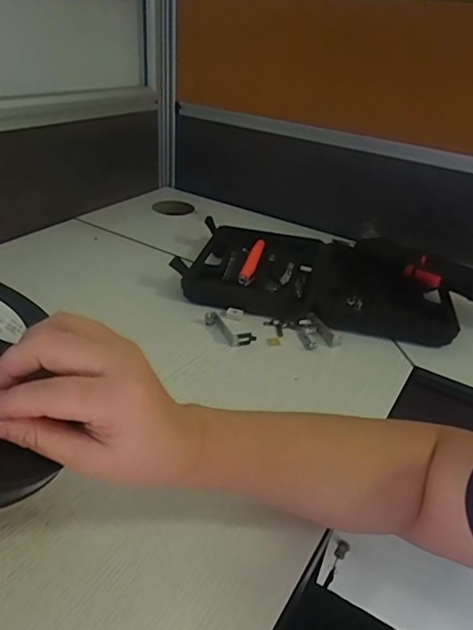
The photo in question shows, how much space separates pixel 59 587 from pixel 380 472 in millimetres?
224

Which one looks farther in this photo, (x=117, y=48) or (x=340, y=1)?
(x=117, y=48)

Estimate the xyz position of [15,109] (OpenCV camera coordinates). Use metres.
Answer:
(-0.316, -0.292, 0.684)

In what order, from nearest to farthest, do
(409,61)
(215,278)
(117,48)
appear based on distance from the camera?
(215,278) → (409,61) → (117,48)

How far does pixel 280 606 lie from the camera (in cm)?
29.7

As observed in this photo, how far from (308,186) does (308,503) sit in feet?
2.006

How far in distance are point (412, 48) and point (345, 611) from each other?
0.773 m

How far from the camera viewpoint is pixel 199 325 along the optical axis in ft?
1.865

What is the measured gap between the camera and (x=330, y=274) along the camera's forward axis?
642 mm

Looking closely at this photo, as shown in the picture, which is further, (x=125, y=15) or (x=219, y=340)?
(x=125, y=15)

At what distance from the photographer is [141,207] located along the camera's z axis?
0.864m

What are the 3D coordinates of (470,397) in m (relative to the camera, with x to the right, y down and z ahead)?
(0.251, 0.089, 0.510)

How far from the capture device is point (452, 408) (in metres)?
0.521

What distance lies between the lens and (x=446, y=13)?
2.013ft

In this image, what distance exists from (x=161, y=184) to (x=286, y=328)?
54.0 cm

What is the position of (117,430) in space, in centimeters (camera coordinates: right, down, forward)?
(-5.9, 5.7, 23.1)

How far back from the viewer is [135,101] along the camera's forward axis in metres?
0.865

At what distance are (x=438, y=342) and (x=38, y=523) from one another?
455 mm

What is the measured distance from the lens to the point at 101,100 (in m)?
0.792

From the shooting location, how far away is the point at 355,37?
2.450 feet

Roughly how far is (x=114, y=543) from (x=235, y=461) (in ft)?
0.386

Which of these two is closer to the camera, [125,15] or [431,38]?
[431,38]

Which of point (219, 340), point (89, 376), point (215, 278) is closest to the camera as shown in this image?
point (89, 376)
